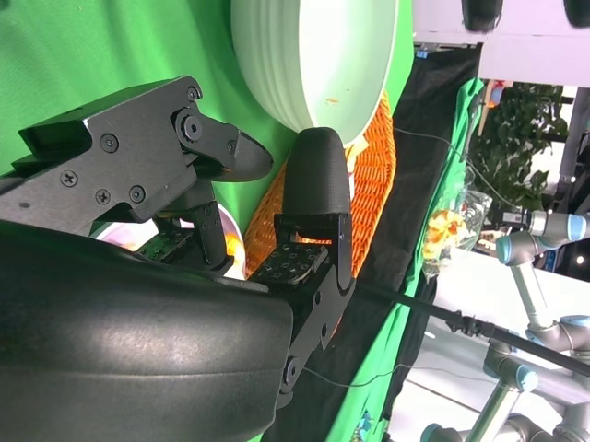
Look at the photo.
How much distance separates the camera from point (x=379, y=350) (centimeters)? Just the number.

83.5

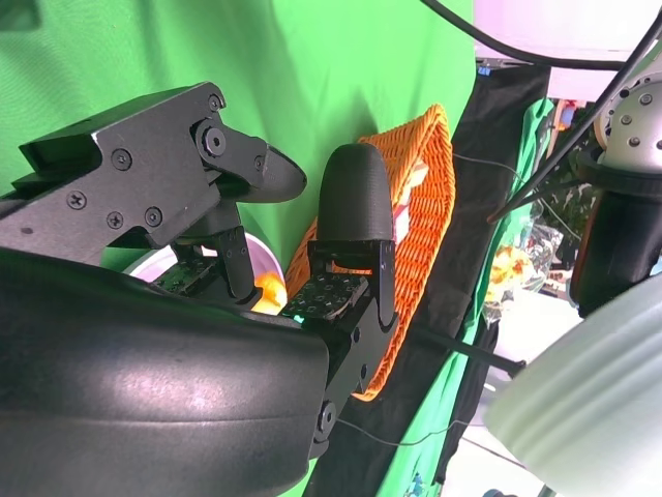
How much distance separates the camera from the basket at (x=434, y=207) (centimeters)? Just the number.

51.9

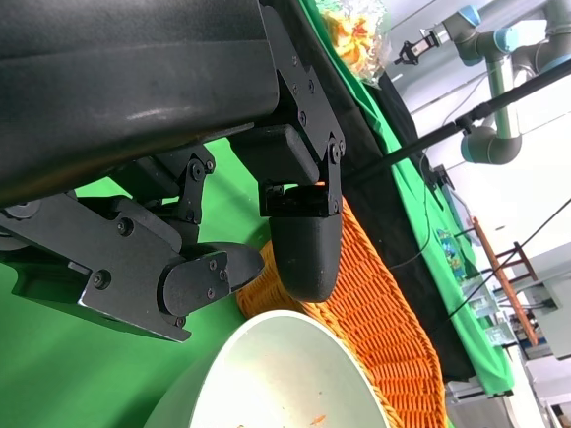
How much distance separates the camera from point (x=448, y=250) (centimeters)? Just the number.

96.8

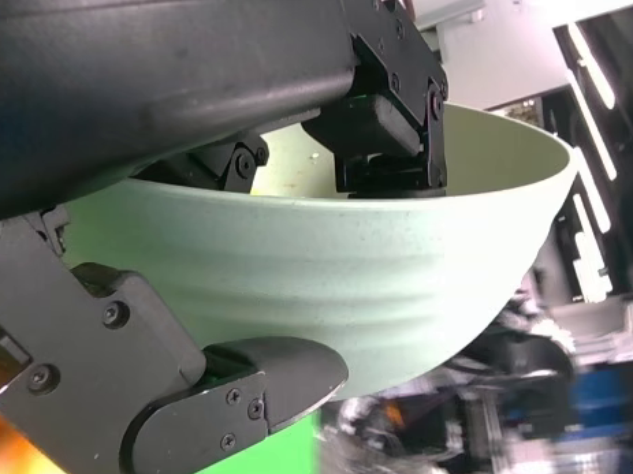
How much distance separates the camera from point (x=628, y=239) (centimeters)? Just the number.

527.4

